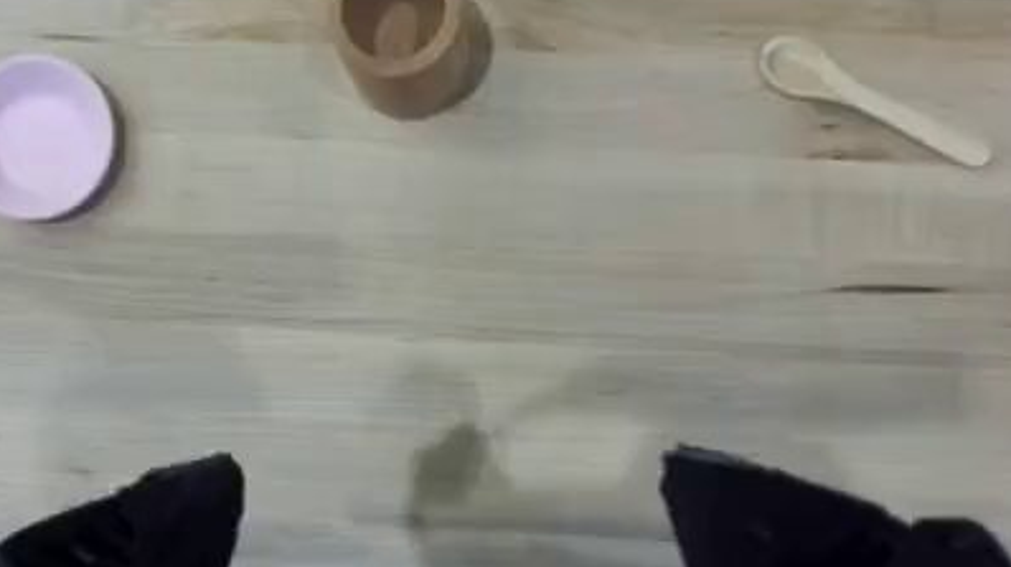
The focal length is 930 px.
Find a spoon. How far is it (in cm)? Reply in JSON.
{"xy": [872, 102], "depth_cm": 41.8}
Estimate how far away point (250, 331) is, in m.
0.44
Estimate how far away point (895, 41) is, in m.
0.42
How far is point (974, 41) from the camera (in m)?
0.42
